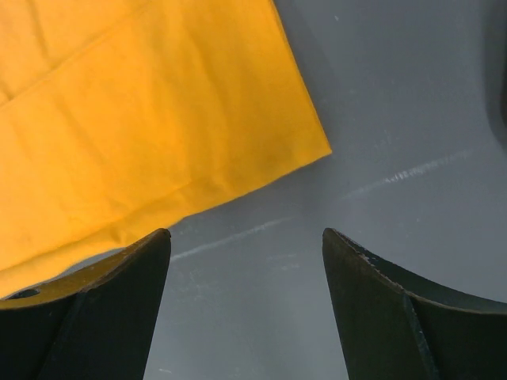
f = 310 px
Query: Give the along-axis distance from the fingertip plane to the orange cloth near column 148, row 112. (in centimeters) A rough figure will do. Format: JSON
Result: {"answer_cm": 9}
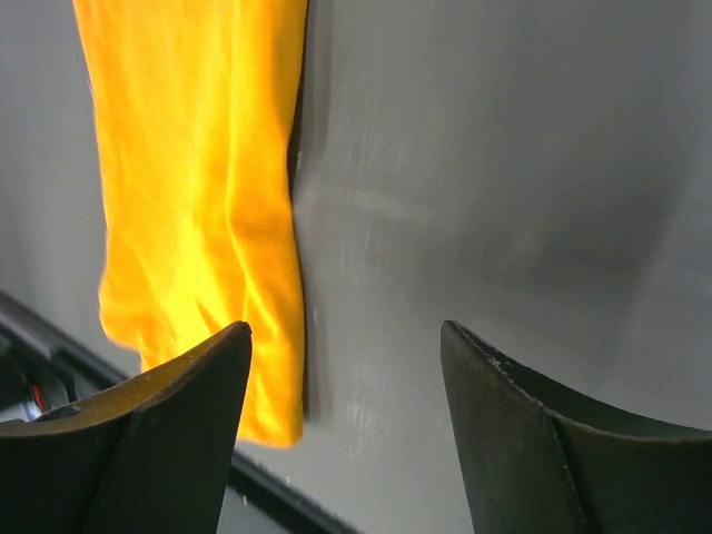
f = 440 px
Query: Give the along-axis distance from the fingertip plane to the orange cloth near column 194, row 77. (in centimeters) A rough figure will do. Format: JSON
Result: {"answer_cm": 12}
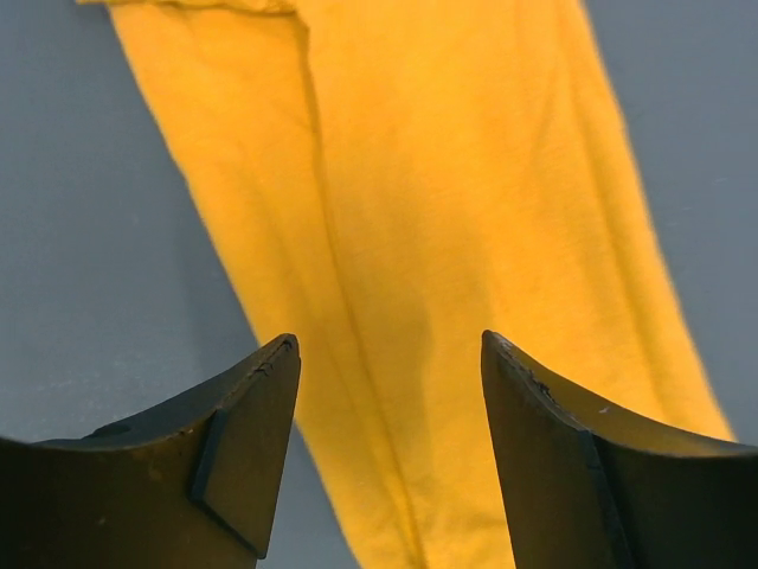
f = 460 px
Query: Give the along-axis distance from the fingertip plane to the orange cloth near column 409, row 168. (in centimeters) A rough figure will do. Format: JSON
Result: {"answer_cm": 7}
